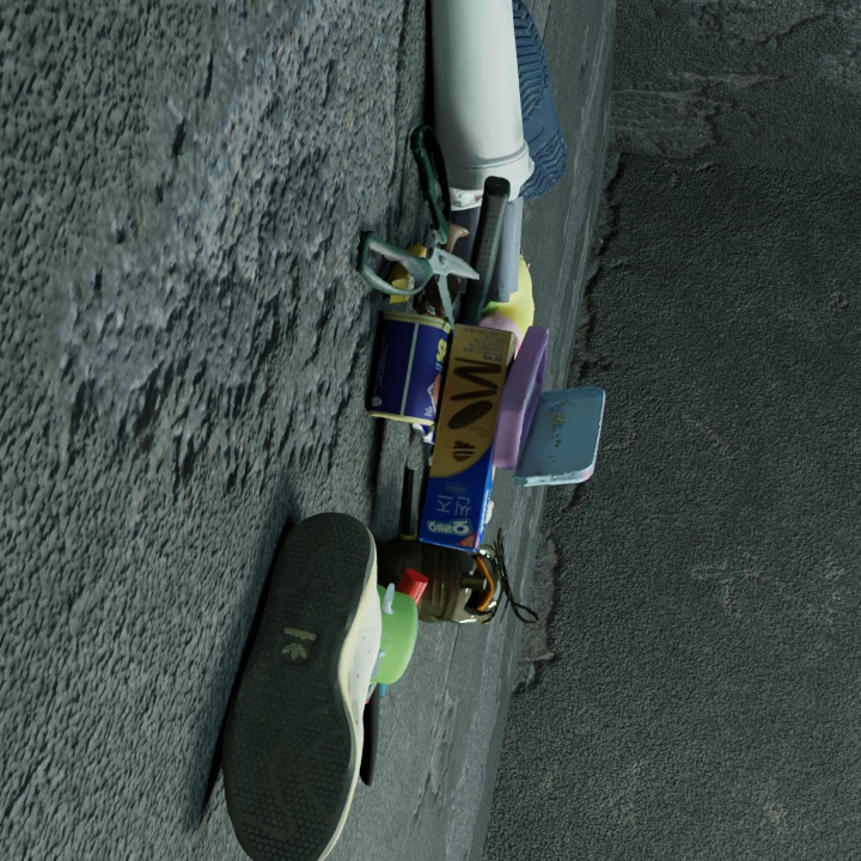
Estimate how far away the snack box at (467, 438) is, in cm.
101.9
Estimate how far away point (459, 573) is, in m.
1.083
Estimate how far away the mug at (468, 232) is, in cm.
117.6
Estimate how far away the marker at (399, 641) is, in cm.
103.3
